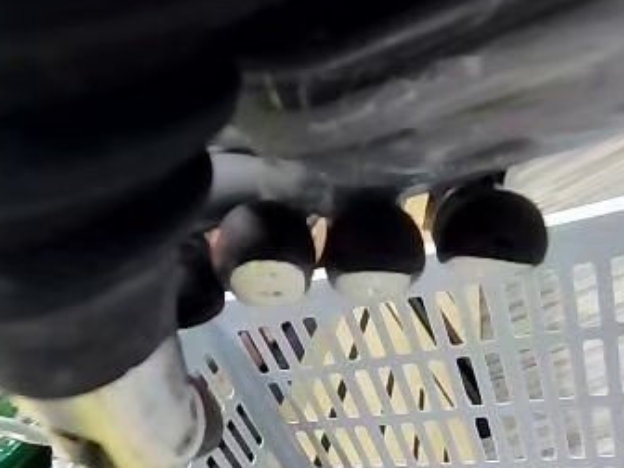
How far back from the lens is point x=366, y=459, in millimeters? ~350 mm
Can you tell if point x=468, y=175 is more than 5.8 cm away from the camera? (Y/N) Y
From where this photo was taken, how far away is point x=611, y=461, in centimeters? ~30 cm
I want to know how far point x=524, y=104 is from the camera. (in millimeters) ~80 mm
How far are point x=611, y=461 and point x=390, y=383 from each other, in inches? ~5 in
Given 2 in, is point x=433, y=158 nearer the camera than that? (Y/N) N
